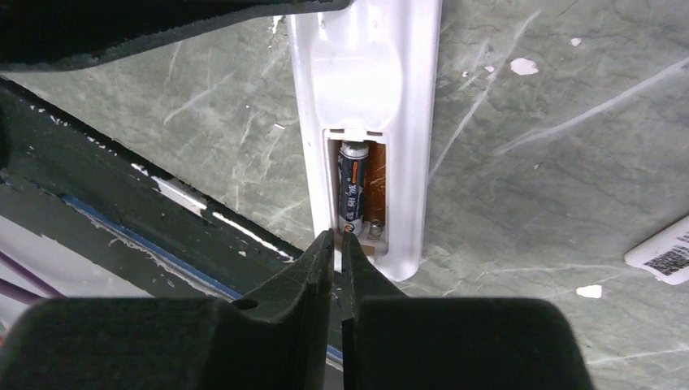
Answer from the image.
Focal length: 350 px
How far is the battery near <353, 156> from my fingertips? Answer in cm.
4.0 cm
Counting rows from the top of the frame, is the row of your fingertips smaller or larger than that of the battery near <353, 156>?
larger
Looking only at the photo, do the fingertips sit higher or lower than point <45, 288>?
higher
